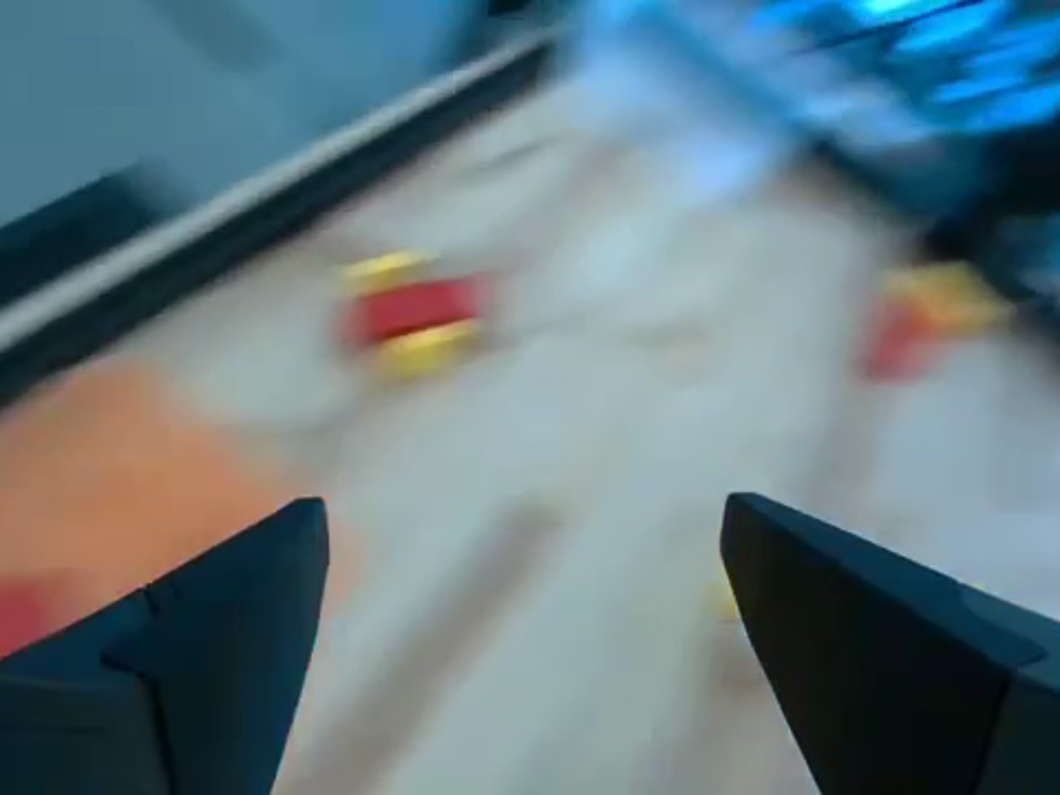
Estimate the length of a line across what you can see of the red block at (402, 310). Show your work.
Physical span ≈ 7.5 cm
Edges: (349, 324), (478, 292)
Span in pixels = √((478 - 349)² + (324 - 292)²) = 133 px
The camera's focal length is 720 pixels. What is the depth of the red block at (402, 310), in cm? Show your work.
Depth = focal length · physical span / span in pixels = 720 · 7.5 / 133 = 40.6 cm
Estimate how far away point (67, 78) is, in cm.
156.3
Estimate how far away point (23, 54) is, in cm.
155.9
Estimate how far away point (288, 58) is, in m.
1.843
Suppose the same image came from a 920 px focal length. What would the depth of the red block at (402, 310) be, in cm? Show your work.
Depth = focal length · physical span / span in pixels = 920 · 7.5 / 133 = 51.9 cm
